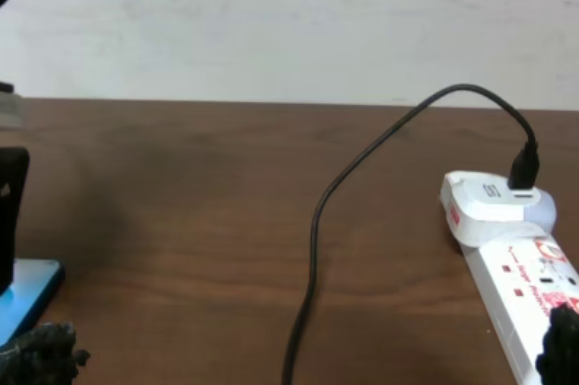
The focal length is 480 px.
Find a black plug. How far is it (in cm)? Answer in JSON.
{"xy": [524, 171], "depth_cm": 32.4}
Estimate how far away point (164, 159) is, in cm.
48.4
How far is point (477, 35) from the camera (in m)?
0.543
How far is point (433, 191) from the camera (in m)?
0.434
